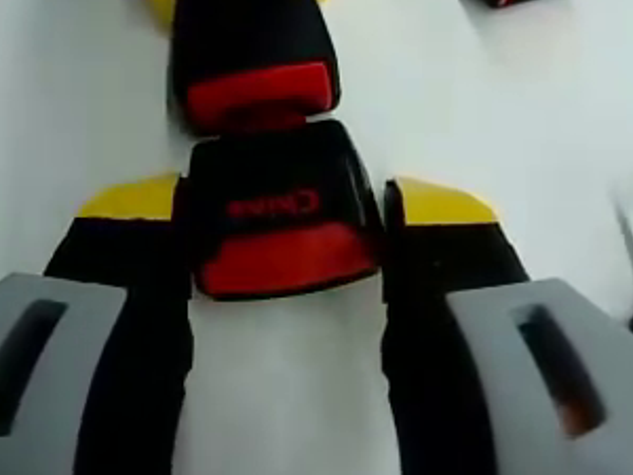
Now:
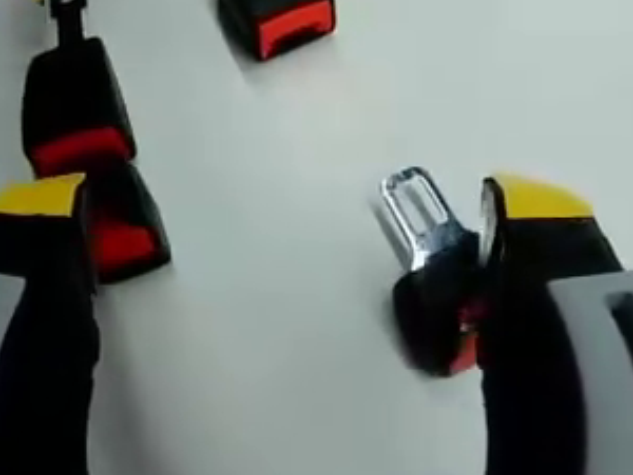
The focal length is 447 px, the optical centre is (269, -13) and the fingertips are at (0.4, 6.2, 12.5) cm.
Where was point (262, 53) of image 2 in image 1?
out of view
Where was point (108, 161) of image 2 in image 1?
[305, 115]
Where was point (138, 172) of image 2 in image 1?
[343, 130]
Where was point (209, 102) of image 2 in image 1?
[432, 49]
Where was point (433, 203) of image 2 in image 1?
out of view
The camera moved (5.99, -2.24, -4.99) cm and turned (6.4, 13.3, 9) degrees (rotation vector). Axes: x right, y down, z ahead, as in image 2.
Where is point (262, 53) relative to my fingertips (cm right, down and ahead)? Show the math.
In image 1: out of view, so can't triangulate
Depth ≈ 23.5 cm
Right of the camera = (x − centre x) × depth ÷ focal length = (262 − 269) × 23.5 ÷ 447 = -0.4 cm
Down from the camera = (y − centre y) × depth ÷ focal length = (53 − (-13)) × 23.5 ÷ 447 = 3.5 cm
Offset = (right, down, depth) − fingertips = (-0.4, 3.5, 23.5) − (0.4, 6.2, 12.5) = (-0.8, -2.7, 11.0) cm
Would the fingertips close on that exact spot? no
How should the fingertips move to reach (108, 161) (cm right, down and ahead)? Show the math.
In image 1: (305, 115)
Lens distortion: too large to triangulate
Depth ≈ 17.8 cm
Right of the camera ≈ -7.1 cm
Down from the camera ≈ 7.7 cm
Offset = (right, down, depth) − fingertips = (-7.1, 7.7, 17.8) − (0.4, 6.2, 12.5) = (-7.5, 1.5, 5.3) cm
Would the fingertips close on that exact spot? no
